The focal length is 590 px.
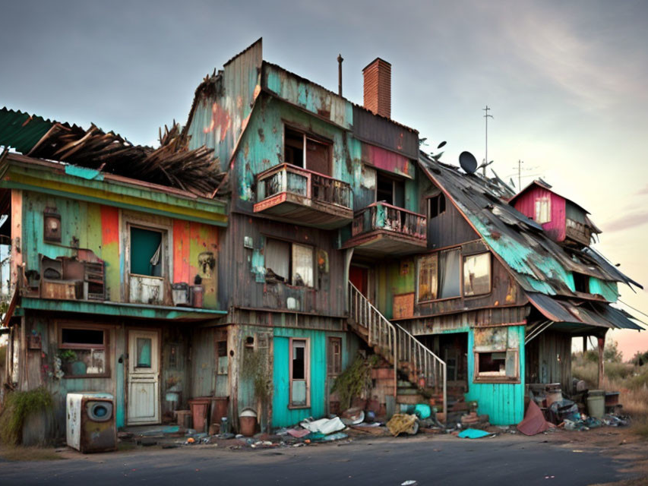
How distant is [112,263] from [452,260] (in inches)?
422

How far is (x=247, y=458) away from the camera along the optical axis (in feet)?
40.5

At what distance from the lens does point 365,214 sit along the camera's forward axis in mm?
19063

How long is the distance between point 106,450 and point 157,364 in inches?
152

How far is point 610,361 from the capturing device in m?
37.2

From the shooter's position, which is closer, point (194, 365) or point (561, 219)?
point (194, 365)

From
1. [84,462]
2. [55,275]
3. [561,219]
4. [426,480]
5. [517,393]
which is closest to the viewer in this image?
[426,480]

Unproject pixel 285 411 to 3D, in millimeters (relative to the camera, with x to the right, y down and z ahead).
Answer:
(-1123, 4899, 17234)

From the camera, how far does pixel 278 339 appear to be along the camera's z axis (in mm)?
17546

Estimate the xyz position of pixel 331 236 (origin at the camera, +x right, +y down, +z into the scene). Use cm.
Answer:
(25, -21, 1970)

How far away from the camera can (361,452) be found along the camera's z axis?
1301 centimetres

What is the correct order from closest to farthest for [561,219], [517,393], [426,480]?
1. [426,480]
2. [517,393]
3. [561,219]

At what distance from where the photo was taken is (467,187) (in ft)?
74.7

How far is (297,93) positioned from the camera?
60.1ft

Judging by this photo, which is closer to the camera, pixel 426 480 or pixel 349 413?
pixel 426 480

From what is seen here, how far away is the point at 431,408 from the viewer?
17.2 meters

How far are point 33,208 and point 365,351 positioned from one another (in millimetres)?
11042

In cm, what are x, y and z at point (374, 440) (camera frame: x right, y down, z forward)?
(133, 517, 1559)

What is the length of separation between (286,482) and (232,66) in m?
13.1

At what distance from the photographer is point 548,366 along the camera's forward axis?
20412mm

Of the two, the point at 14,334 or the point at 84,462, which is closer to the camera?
the point at 84,462

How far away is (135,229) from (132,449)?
18.7 ft

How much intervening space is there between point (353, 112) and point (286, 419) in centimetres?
1017
